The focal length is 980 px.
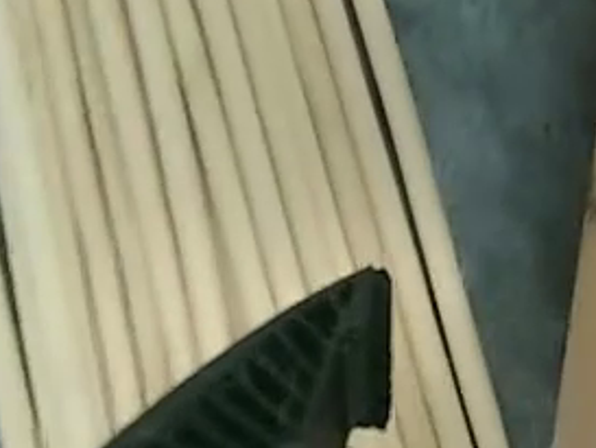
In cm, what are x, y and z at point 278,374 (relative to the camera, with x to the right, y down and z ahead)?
(-0.2, 1.5, 10.5)

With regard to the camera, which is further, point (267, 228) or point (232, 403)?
point (267, 228)

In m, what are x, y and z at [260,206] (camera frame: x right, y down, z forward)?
(-0.006, -0.003, 0.173)

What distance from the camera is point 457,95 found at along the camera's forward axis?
178mm

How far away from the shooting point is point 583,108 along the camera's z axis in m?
0.176

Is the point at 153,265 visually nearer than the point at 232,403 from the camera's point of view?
No

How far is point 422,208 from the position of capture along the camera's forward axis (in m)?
0.172

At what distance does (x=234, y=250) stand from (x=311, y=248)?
0.50 inches

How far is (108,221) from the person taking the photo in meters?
0.176

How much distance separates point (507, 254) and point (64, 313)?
7.5cm

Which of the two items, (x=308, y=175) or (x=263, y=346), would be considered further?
(x=308, y=175)

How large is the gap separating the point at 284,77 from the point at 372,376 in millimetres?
73

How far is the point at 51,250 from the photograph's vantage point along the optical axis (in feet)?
0.573

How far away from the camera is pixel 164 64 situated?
0.578ft

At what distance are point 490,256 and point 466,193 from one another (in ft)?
0.040

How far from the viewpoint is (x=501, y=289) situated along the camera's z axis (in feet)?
0.572

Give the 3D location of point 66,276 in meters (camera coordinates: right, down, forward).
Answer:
(-0.038, 0.008, 0.175)

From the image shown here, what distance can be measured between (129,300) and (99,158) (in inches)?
0.97

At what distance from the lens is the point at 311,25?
0.176m

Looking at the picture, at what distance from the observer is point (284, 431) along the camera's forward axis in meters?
0.098

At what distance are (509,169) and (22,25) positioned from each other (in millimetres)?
89
